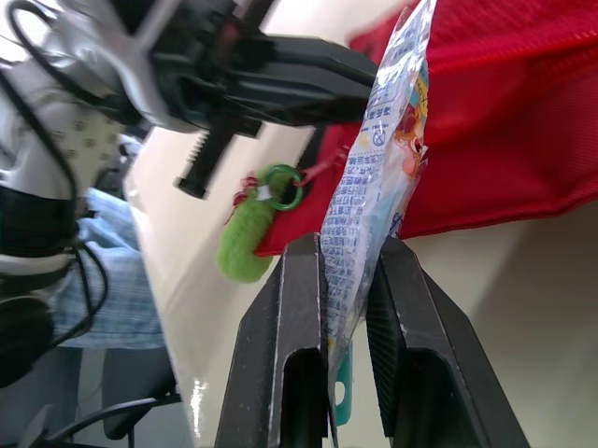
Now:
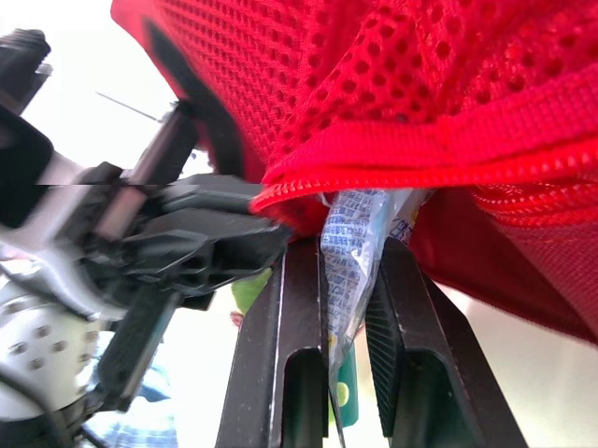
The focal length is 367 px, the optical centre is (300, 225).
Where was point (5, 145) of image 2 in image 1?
out of view
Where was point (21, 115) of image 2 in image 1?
out of view
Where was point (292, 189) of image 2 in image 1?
moved
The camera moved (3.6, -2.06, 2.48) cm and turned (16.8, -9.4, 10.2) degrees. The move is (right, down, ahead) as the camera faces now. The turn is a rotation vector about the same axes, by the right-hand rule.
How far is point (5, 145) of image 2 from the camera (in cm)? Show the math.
Match in image 1: out of view, so can't triangulate
Depth ≈ 11.9 cm
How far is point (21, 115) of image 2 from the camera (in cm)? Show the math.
Match in image 1: out of view, so can't triangulate
Depth ≈ 12.4 cm
